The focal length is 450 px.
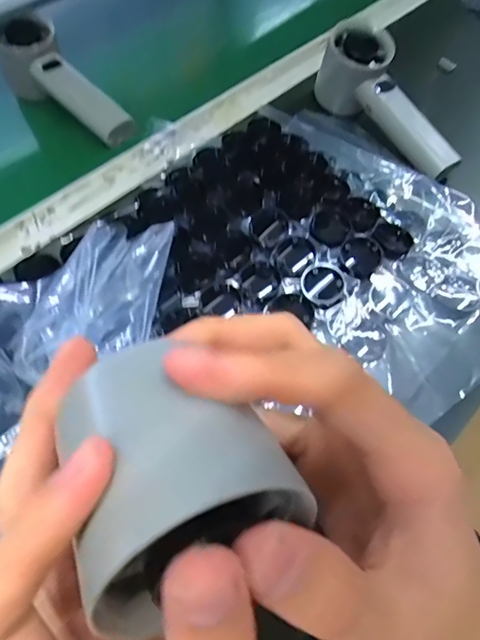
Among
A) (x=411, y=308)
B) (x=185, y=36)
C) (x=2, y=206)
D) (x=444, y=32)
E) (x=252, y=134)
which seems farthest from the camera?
(x=185, y=36)

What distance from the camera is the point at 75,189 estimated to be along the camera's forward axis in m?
0.376

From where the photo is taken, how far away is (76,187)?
37.8cm

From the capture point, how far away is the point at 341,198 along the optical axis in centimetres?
35.7

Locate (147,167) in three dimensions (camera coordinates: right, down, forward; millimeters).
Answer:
(-80, -133, 393)

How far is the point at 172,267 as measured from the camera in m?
0.321

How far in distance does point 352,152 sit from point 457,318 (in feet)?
0.545

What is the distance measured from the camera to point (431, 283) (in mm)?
323

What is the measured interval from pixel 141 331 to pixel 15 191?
0.346 metres

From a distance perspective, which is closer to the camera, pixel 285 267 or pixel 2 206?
pixel 285 267

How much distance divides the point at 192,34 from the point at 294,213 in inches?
38.41

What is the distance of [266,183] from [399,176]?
0.346 feet

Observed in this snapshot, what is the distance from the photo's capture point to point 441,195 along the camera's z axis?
352 millimetres

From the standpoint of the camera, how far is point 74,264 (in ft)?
0.988

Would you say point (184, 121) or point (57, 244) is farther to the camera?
point (184, 121)

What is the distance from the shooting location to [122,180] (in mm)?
383

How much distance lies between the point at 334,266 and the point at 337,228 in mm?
34

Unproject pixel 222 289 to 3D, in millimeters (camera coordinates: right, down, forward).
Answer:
(-12, -22, 316)

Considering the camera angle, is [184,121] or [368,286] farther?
[184,121]

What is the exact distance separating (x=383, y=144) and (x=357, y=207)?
8.9 cm

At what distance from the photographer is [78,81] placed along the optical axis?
411 mm

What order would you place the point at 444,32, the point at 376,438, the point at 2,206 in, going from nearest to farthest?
1. the point at 376,438
2. the point at 2,206
3. the point at 444,32

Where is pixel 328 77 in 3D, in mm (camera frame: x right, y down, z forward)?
(80, -220, 409)
